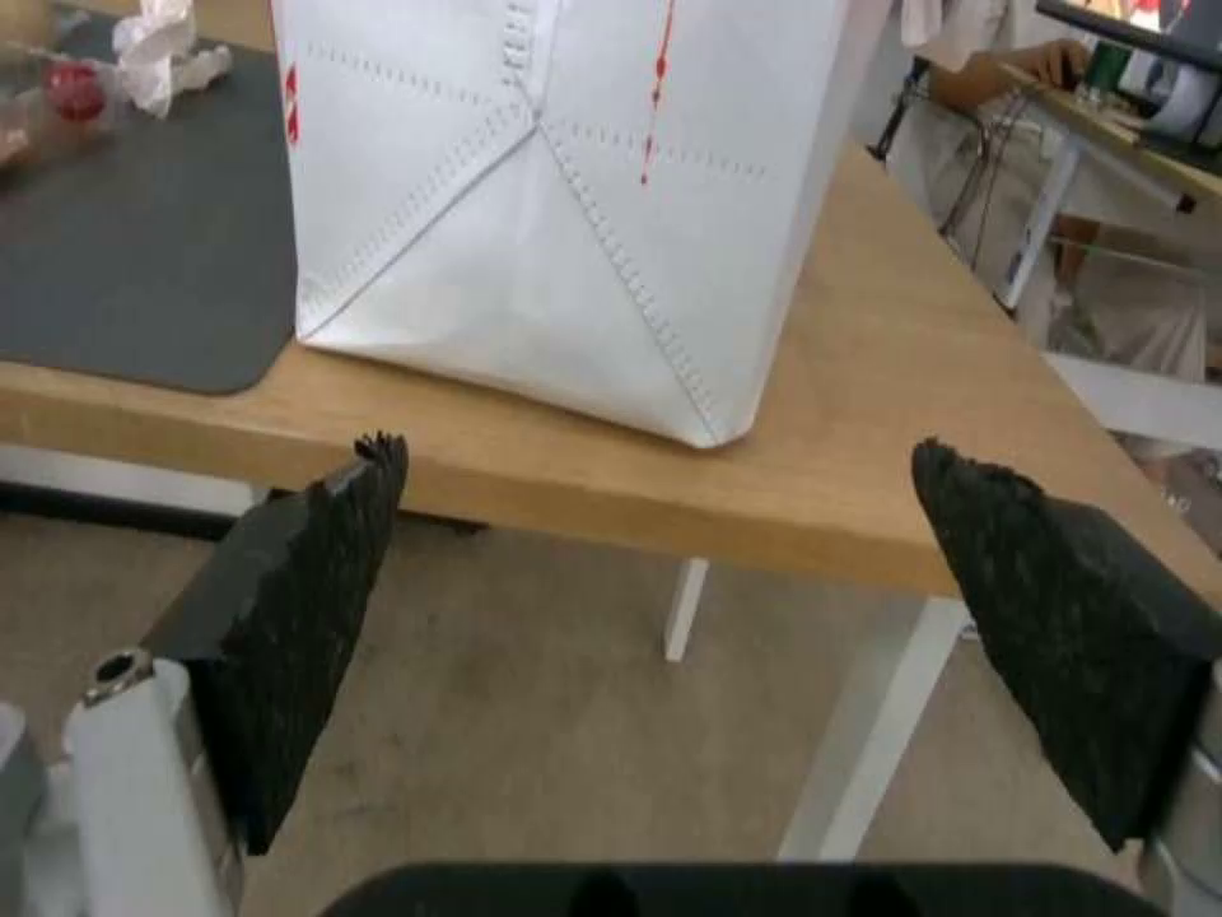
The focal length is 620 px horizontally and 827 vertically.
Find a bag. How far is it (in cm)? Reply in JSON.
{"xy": [558, 199], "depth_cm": 23.1}
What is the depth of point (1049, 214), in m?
1.252
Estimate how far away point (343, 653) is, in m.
0.098
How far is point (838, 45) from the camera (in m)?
0.211
